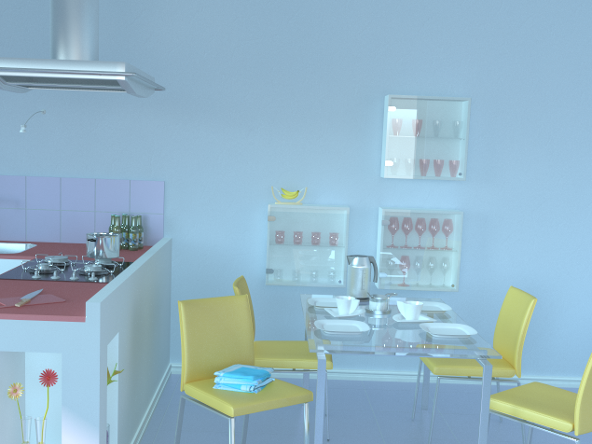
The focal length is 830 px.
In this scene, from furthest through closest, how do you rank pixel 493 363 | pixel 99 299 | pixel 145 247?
pixel 145 247, pixel 493 363, pixel 99 299

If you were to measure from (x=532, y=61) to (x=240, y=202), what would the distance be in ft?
5.96

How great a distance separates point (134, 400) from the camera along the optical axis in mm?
3554

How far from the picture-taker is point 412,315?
12.0 ft

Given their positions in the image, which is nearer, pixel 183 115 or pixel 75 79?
pixel 75 79

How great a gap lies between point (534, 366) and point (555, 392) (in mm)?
1486

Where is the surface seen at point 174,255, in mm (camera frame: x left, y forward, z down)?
(698, 4738, 191)

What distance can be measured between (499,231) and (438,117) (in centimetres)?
77

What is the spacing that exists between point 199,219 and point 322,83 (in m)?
1.03

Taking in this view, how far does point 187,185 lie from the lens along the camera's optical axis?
4.70 m

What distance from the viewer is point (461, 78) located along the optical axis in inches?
185

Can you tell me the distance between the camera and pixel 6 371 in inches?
114

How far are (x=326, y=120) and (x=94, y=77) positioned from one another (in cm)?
173

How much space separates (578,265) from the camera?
4.80 metres

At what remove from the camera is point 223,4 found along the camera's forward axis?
461 cm

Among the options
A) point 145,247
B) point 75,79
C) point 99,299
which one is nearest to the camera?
point 99,299

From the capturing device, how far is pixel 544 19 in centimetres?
467

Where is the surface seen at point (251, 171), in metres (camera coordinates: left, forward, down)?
(0.25, 4.70, -0.29)

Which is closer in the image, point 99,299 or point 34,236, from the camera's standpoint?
point 99,299

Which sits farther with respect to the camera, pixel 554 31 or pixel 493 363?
pixel 554 31

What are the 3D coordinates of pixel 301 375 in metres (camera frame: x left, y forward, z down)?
(-0.03, 4.81, 0.90)

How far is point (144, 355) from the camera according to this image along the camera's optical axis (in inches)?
150

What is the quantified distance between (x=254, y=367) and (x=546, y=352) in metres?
2.21
